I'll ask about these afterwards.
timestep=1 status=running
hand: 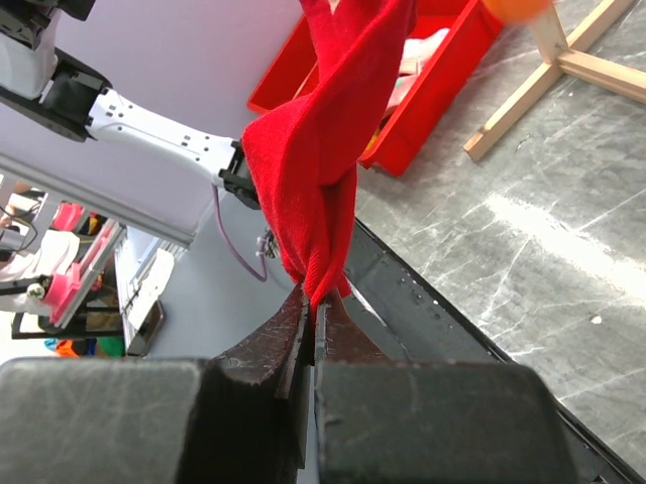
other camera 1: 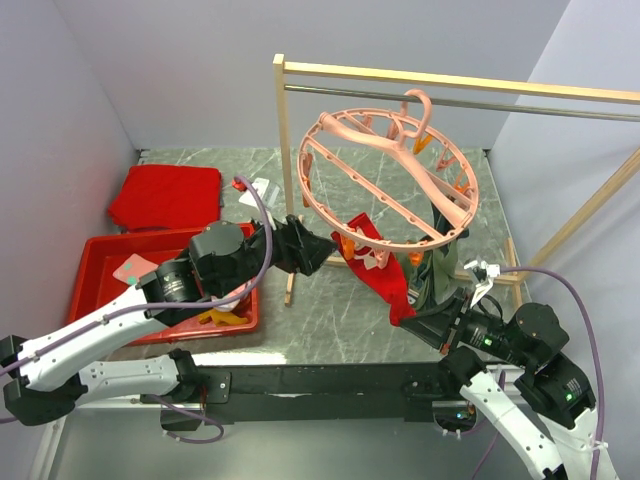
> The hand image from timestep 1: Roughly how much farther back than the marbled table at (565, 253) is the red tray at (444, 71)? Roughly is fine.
127 millimetres
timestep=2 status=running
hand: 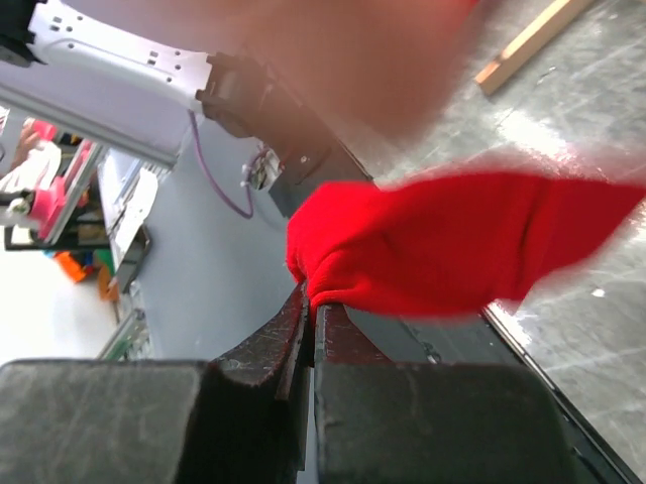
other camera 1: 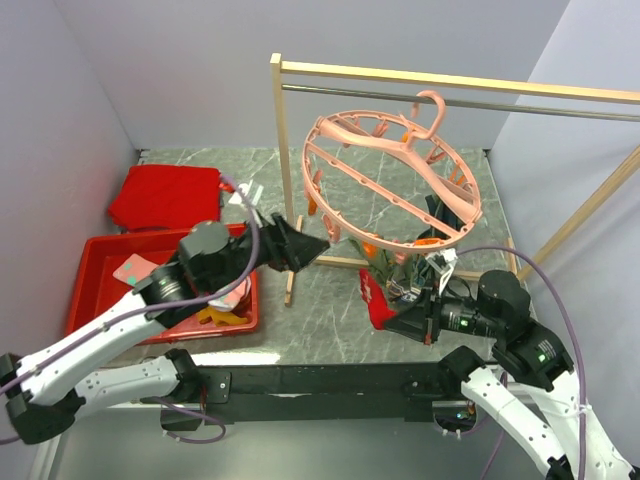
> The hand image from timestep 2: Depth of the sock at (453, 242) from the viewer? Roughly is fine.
160 millimetres
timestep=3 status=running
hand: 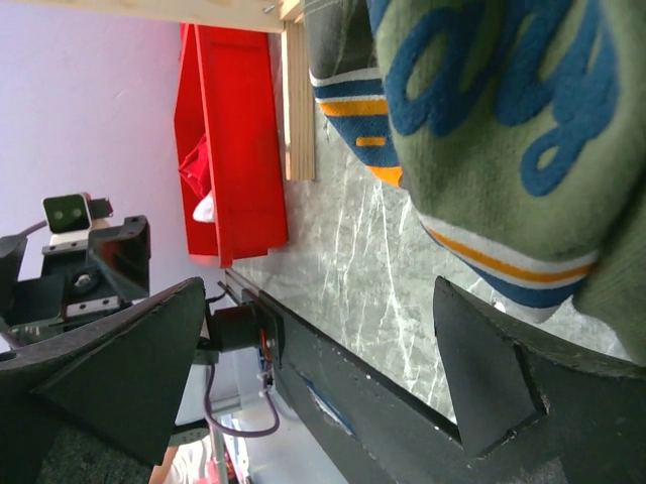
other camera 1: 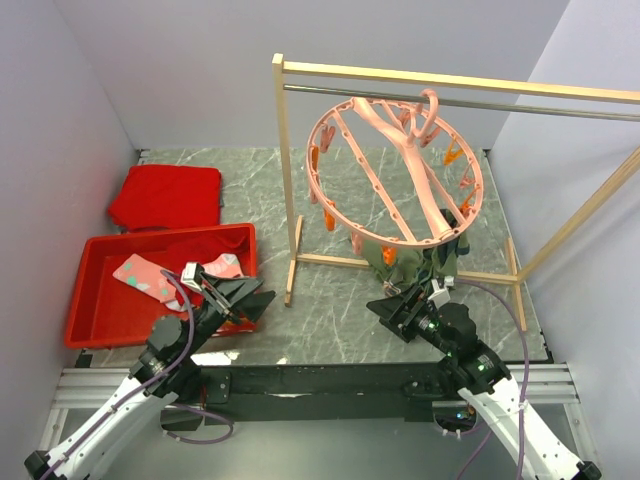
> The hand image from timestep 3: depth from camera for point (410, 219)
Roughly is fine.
237 millimetres
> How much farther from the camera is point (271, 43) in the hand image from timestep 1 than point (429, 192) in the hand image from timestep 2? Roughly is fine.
645 millimetres
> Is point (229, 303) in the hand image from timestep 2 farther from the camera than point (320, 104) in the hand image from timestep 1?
Yep
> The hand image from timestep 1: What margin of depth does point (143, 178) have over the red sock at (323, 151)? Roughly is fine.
685 millimetres
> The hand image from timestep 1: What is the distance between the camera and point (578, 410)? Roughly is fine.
315 millimetres
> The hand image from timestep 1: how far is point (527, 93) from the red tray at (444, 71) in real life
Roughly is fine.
106 millimetres
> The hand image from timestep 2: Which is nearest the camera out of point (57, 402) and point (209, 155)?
Point (57, 402)
